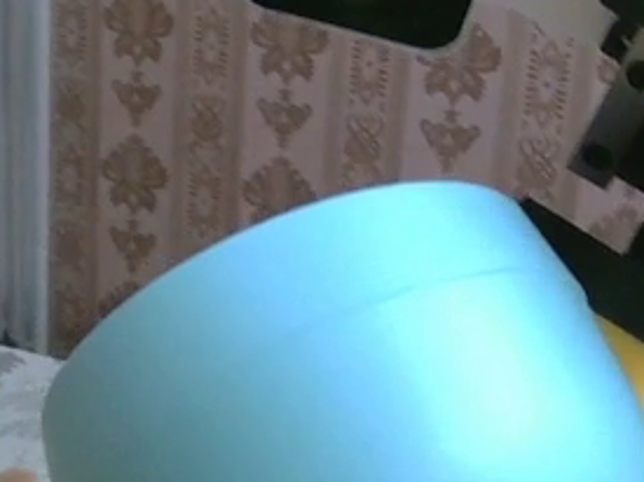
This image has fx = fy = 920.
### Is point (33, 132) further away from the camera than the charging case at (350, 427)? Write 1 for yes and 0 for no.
1

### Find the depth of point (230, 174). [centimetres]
about 78.6 cm

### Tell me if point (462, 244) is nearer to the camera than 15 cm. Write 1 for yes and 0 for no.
1

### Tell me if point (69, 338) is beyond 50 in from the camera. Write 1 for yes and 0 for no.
0

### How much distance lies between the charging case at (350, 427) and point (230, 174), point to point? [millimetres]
about 737 mm

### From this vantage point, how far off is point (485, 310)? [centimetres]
about 6.3 cm

